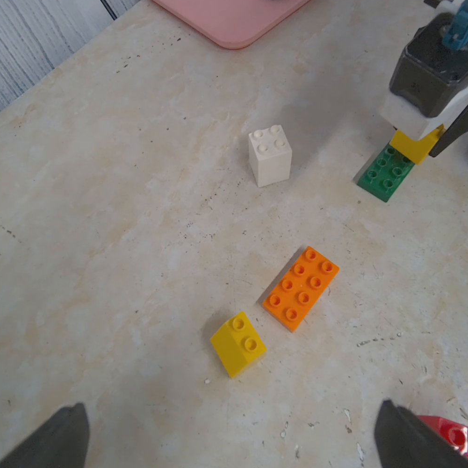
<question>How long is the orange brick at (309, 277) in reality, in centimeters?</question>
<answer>approx. 6.2 cm</answer>
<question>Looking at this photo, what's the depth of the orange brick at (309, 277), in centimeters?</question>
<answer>approx. 25.3 cm</answer>
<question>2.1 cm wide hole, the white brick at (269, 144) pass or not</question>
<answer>no</answer>
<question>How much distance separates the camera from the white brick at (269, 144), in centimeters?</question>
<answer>approx. 27.6 cm</answer>
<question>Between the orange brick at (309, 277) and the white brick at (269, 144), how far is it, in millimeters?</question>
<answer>approx. 112 mm</answer>
